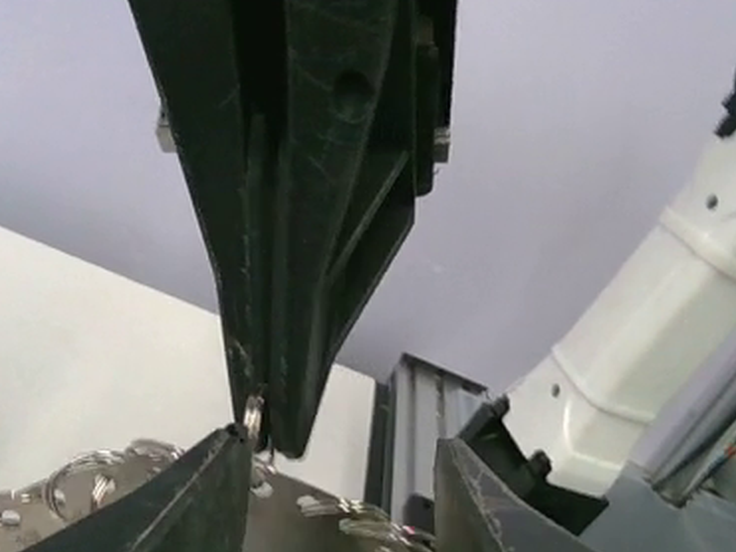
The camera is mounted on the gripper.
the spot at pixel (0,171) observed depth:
28.0 in
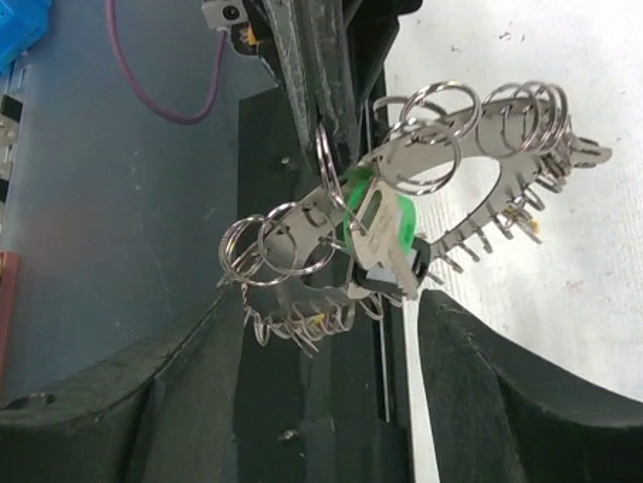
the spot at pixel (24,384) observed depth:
24.4 in
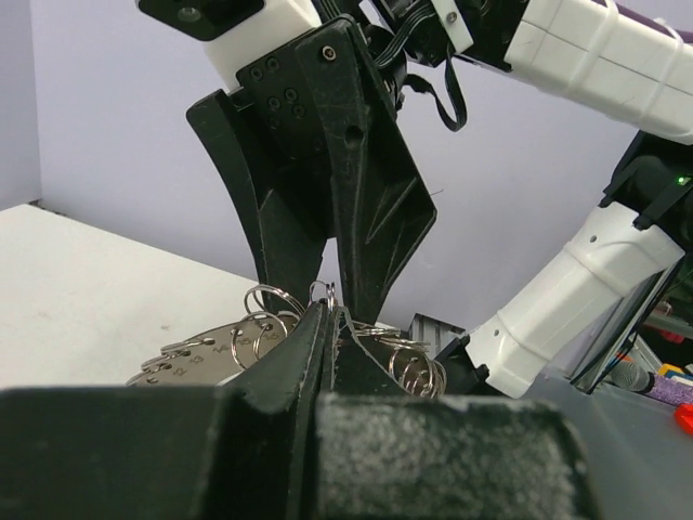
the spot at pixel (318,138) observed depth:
8.2 in
